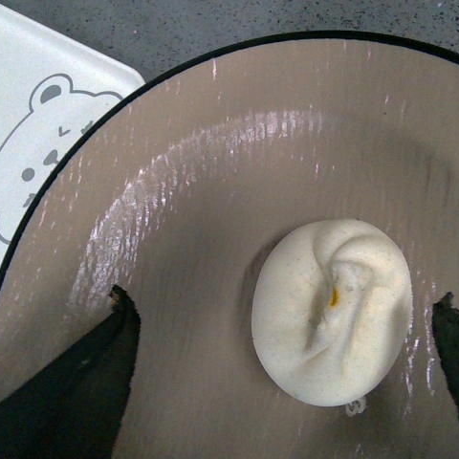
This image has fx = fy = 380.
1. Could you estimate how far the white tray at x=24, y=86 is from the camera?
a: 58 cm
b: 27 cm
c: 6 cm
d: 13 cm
b
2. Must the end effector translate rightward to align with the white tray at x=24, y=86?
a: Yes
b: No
b
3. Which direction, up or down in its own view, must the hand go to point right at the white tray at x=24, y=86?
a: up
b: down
a
